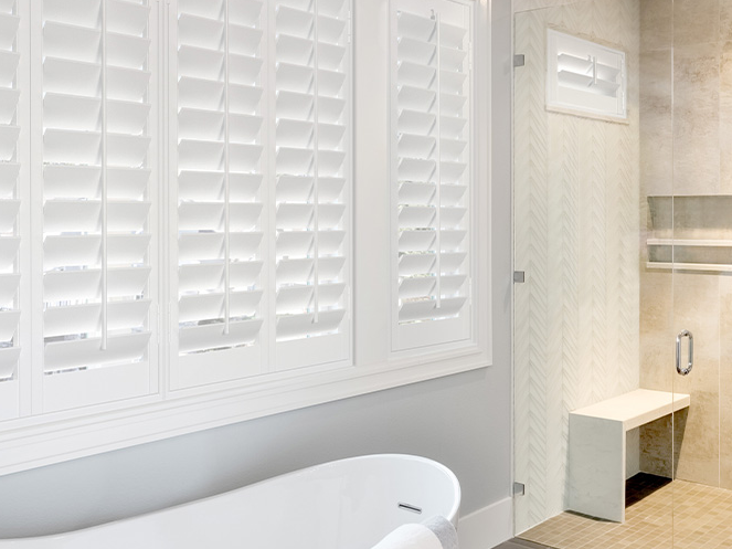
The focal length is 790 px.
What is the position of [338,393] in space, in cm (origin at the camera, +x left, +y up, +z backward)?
(10, -43, -282)

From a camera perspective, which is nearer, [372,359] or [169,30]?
[169,30]

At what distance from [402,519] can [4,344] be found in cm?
132

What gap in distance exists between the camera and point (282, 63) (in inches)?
101

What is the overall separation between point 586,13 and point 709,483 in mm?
2034

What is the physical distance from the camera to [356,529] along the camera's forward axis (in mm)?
2528

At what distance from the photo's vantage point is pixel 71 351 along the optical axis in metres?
2.07

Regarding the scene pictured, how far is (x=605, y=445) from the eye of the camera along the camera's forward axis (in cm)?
329

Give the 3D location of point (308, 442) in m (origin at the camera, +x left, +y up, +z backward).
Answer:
(0.20, -0.59, -2.74)

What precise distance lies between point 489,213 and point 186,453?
1.74 meters

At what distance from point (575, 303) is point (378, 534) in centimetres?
141

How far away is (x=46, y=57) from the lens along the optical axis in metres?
2.01

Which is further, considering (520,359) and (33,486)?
(520,359)

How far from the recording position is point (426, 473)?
2.50 meters

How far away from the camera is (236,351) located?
2.47 metres

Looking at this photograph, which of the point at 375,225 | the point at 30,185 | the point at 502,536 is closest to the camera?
the point at 30,185

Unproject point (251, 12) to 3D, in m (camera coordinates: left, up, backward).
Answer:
(0.36, 0.82, -2.48)

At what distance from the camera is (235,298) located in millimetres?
2435

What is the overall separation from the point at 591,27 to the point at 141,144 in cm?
209

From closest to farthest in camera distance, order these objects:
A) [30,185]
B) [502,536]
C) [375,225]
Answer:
1. [30,185]
2. [375,225]
3. [502,536]

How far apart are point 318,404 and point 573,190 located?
1486 mm

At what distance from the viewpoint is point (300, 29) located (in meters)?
2.64

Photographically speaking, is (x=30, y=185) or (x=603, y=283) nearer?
(x=30, y=185)
